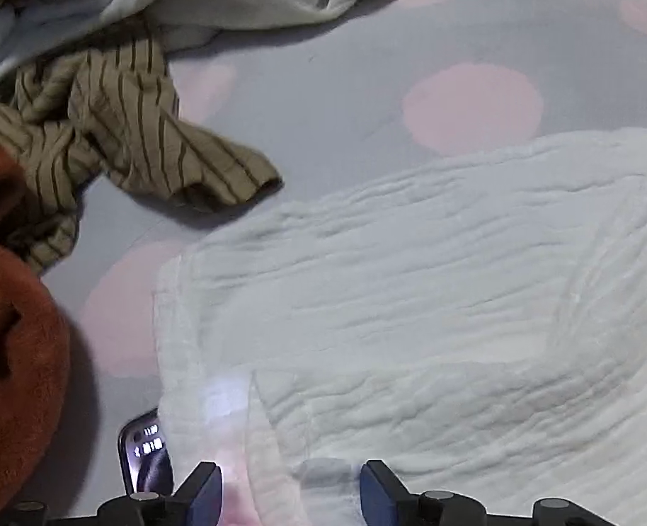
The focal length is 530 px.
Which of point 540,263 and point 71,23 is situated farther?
point 71,23

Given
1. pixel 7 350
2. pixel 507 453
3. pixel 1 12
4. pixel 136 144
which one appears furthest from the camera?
pixel 1 12

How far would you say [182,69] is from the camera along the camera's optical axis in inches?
13.14

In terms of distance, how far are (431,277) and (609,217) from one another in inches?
3.06

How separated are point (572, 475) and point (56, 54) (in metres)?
0.39

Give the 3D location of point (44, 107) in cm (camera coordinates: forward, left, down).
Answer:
(29.5, 17.4, -10.6)

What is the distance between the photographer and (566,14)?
0.29 m

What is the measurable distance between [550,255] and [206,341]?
134mm

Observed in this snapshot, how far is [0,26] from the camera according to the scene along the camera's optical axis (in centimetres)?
31.2

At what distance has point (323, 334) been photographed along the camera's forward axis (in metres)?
0.19

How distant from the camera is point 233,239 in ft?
0.72

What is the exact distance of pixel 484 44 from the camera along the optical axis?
10.92 inches

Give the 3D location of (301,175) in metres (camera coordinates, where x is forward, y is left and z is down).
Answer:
(0.246, 0.010, -0.041)

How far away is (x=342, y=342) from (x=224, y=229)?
7.3cm

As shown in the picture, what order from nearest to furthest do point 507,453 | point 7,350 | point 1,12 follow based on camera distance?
1. point 507,453
2. point 7,350
3. point 1,12

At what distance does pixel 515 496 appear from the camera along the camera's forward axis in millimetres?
140

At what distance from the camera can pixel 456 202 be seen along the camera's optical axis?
0.692ft

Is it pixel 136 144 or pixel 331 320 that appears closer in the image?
pixel 331 320

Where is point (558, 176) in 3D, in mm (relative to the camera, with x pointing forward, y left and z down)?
(207, -98, -39)

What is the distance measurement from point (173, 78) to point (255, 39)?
60mm

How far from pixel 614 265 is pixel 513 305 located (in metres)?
0.04

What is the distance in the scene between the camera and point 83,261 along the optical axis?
25.2 cm
